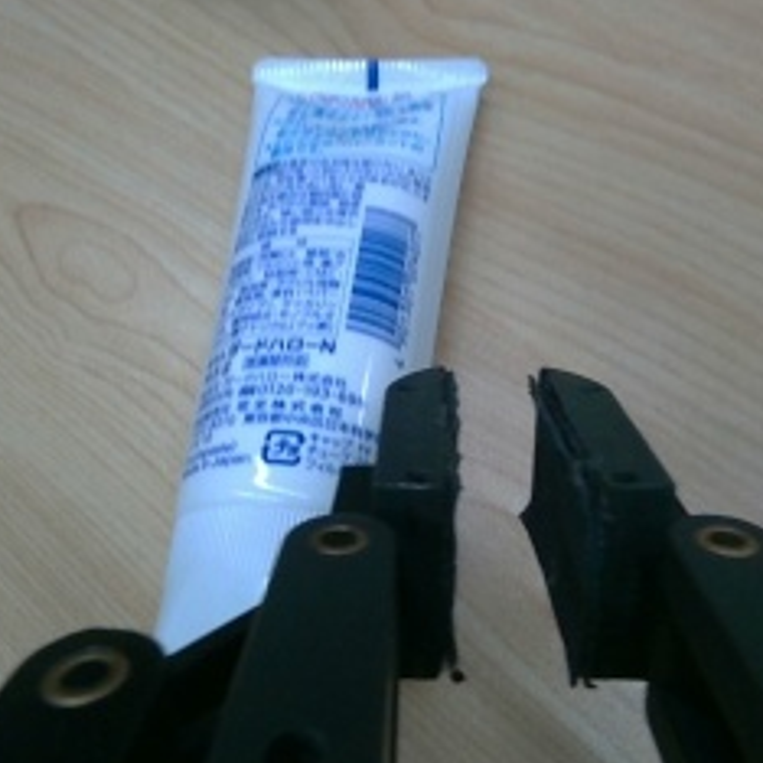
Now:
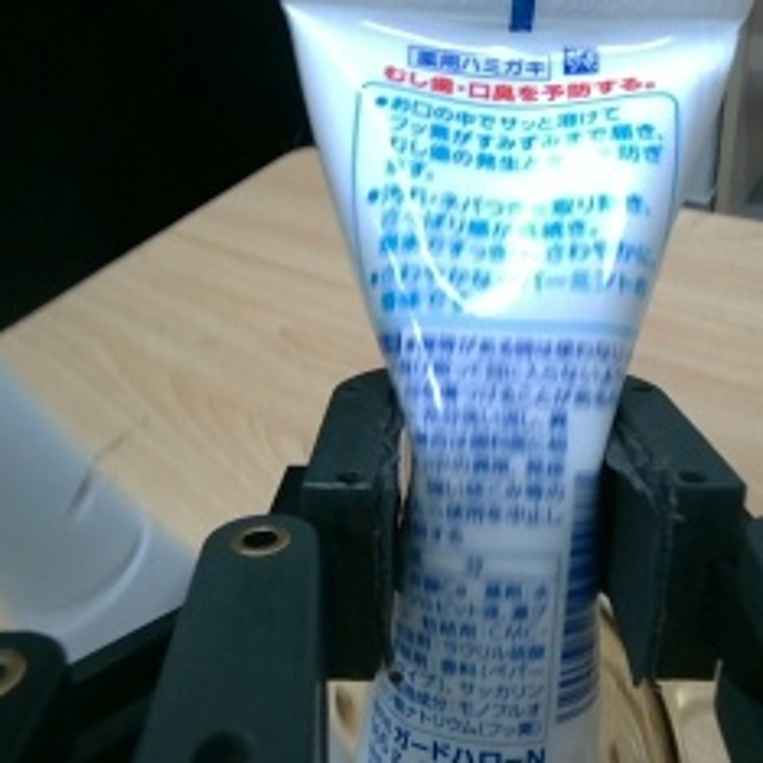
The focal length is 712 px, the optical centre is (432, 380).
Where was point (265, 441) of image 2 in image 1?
out of view
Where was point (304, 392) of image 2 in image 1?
out of view
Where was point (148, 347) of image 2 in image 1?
out of view
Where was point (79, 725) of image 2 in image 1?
on the gripper
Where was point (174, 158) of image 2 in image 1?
out of view
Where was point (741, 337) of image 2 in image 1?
out of view
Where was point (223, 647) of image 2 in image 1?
on the gripper
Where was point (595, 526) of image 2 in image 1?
on the gripper
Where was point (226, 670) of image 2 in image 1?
on the gripper
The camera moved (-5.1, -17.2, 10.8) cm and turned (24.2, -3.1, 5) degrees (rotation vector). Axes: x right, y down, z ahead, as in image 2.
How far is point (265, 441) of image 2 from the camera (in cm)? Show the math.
Match in image 1: out of view, so can't triangulate
Depth by eye ≈ 30.4 cm
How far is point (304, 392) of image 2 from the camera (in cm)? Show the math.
Match in image 1: out of view, so can't triangulate
Depth by eye ≈ 32.4 cm
